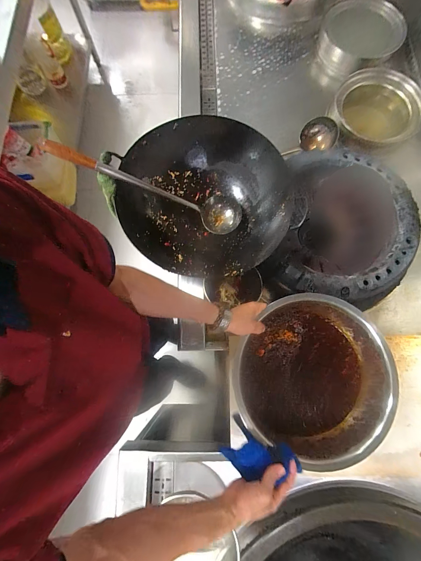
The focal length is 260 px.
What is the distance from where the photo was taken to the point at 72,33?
1.945 meters

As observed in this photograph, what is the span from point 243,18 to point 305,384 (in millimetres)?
1440

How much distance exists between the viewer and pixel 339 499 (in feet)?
2.182

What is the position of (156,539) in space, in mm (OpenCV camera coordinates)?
(-85, 411, 411)

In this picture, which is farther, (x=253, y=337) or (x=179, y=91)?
(x=179, y=91)

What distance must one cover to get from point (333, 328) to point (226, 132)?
2.033ft

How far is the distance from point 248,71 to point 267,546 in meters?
1.547

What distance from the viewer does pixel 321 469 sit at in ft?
1.790

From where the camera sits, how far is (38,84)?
1694 mm

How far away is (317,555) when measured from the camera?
86.5cm

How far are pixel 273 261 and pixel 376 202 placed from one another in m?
0.375

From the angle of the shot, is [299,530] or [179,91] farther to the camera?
[179,91]

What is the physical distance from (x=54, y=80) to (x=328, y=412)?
2.354 m

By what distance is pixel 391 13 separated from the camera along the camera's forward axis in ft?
3.094

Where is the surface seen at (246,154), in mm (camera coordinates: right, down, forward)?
(103, -364, 749)

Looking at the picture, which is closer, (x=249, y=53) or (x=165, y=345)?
(x=249, y=53)

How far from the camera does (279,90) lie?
3.302 ft

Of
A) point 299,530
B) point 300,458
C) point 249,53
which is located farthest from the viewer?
point 249,53

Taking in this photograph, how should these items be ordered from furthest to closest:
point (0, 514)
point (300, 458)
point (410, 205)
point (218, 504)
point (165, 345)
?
point (165, 345) → point (410, 205) → point (300, 458) → point (218, 504) → point (0, 514)

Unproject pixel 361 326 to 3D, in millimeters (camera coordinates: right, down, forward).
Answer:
(367, 110, 628)

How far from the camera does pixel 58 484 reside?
0.936 feet

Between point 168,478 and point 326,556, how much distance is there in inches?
25.09

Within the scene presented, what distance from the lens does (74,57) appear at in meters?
1.740
